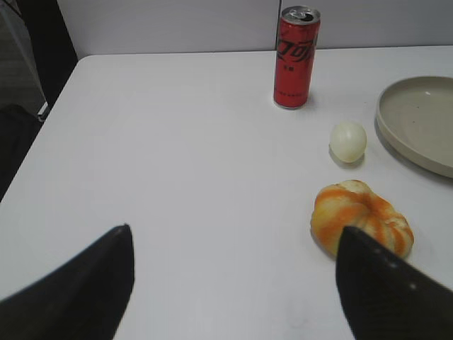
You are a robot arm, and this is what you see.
| the croissant at column 361, row 217 depth (from camera) | 14.2 inches |
| the croissant at column 361, row 217 side relative to gripper (left/right) | right |
